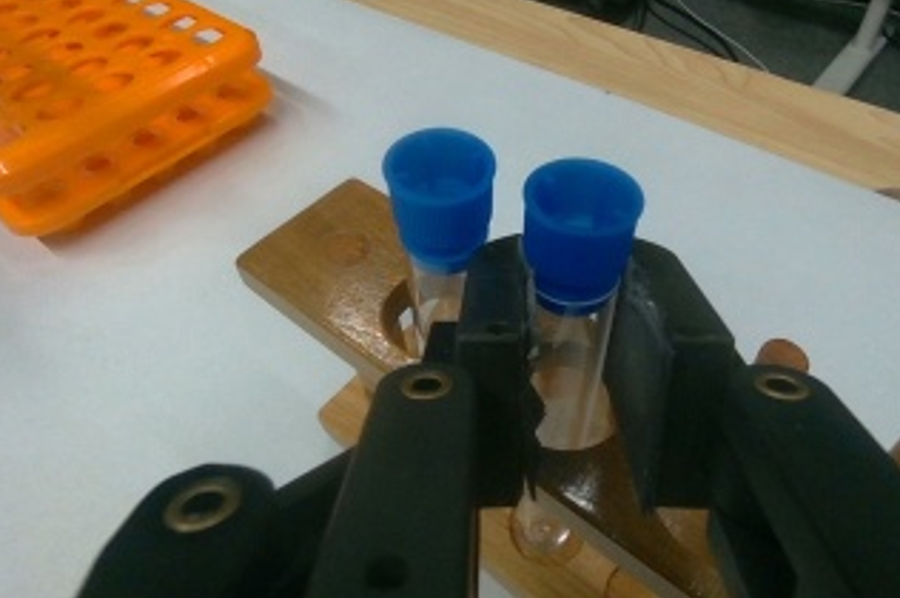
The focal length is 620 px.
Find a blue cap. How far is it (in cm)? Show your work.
Position in the image: (437, 166)
Opposite edges: (438, 129), (438, 271)
Size in pixels = 271 - 129 = 142 px
Physical size ≈ 1.9 cm
Depth = focal length * physical size / size in pixels = 620 * 1.9 / 142 = 8.3 cm
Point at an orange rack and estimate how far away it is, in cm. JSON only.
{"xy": [118, 69], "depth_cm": 26.3}
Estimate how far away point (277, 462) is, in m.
0.19
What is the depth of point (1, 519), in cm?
18.3
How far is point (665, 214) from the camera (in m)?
0.26
